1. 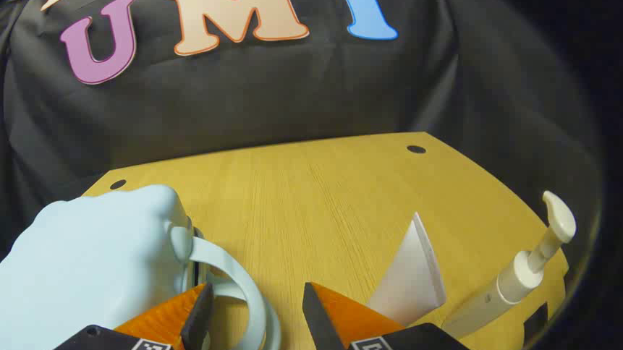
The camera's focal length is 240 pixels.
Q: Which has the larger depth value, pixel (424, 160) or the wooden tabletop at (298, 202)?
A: pixel (424, 160)
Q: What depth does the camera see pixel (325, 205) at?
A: 39.4 cm
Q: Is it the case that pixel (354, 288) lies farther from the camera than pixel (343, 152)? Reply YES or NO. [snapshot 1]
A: NO
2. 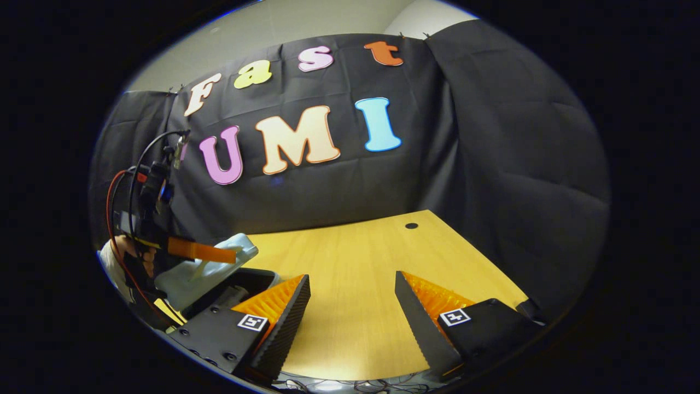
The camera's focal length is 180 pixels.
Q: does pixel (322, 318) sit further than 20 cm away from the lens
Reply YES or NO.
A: YES
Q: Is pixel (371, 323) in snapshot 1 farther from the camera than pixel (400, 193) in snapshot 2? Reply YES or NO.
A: NO
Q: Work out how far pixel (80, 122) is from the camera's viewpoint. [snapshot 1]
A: 42.8 cm
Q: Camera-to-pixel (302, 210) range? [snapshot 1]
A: 38.0 cm
